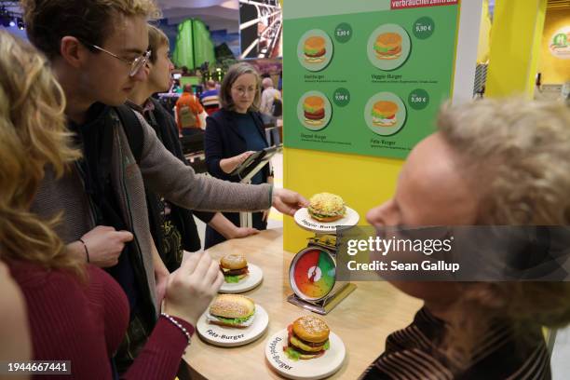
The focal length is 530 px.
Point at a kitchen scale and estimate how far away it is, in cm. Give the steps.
Position in the image: (318, 265)
Opposite edges: (313, 311), (324, 223)
Apparent size = √((324 - 313)² + (311 - 223)²) = 89 px
True size ≈ 22.2 cm
Depth = focal length · true size / apparent size = 530 · 22.2 / 89 = 132.2 cm
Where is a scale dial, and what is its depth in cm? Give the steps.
Position in the image: (312, 274)
Opposite edges: (307, 300), (317, 247)
Apparent size = √((317 - 307)² + (300 - 247)²) = 54 px
True size ≈ 13.4 cm
Depth = focal length · true size / apparent size = 530 · 13.4 / 54 = 131.5 cm
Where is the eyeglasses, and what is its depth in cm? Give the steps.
Position in the image: (132, 62)
Opposite edges: (82, 42), (144, 64)
Apparent size = √((144 - 82)² + (64 - 42)²) = 66 px
True size ≈ 14.6 cm
Depth = focal length · true size / apparent size = 530 · 14.6 / 66 = 117.2 cm
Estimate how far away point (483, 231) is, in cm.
65.3
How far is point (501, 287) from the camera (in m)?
0.665
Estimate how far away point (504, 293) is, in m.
0.666
